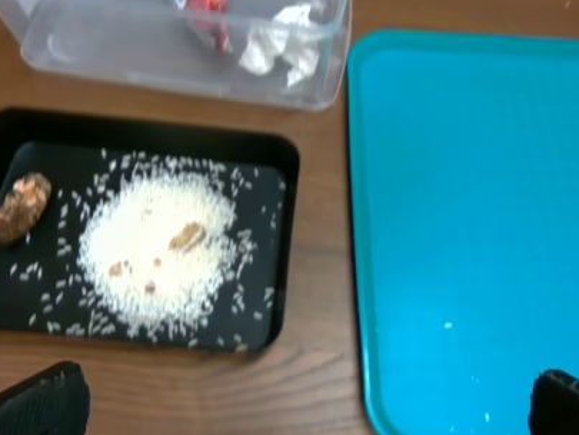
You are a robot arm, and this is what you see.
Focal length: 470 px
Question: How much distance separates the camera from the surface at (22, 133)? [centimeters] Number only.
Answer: 42.0

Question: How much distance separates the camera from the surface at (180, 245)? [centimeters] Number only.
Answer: 38.5

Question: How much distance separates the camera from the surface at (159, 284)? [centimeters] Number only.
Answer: 37.8

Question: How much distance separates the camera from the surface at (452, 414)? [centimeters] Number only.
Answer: 34.4

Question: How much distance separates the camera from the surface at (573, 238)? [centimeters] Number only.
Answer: 40.9

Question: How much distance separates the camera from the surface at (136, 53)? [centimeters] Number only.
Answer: 44.1

